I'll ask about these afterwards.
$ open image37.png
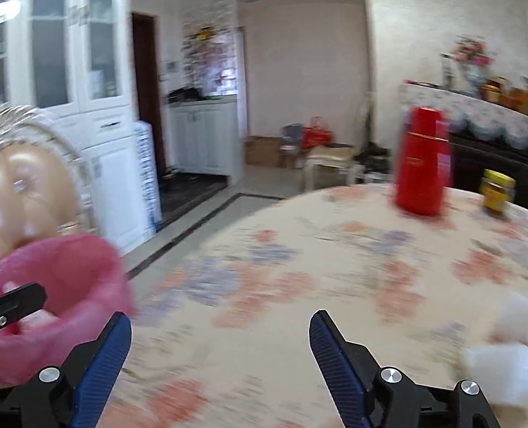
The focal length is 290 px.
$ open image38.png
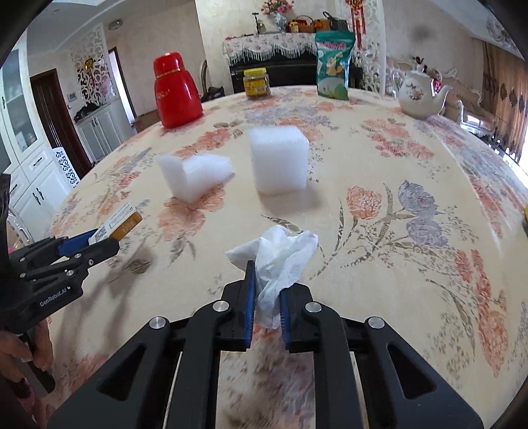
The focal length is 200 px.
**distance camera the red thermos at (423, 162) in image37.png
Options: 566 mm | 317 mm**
566 mm

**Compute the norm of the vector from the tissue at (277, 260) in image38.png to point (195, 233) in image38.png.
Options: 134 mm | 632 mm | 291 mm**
134 mm

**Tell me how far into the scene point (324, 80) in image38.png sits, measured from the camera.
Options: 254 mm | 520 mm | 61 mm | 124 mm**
520 mm

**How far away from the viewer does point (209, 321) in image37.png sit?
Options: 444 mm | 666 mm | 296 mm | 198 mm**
296 mm

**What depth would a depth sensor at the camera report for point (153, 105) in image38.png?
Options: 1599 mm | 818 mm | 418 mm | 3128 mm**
3128 mm

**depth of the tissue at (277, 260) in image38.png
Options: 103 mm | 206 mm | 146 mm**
103 mm

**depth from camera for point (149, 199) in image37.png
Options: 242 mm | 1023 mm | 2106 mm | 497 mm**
2106 mm

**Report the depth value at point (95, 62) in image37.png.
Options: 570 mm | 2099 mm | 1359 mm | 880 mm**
1359 mm

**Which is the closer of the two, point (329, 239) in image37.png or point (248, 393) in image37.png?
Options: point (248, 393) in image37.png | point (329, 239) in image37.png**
point (248, 393) in image37.png

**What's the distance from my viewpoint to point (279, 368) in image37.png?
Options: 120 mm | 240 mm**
240 mm

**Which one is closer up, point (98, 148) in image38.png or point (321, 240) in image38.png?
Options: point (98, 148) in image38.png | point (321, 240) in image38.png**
point (321, 240) in image38.png

